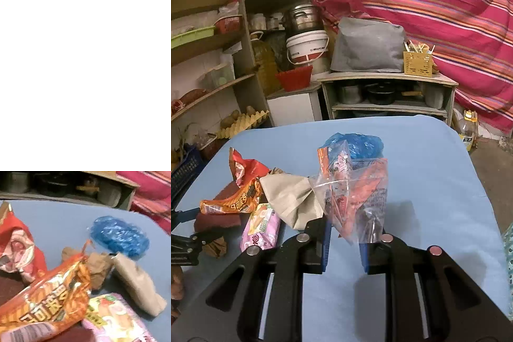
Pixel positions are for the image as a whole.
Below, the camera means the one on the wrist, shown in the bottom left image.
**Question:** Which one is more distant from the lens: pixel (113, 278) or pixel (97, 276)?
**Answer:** pixel (113, 278)

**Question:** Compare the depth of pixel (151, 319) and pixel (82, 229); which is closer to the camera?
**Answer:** pixel (151, 319)

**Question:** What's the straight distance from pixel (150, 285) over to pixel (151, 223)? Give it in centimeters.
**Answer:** 38.2 cm

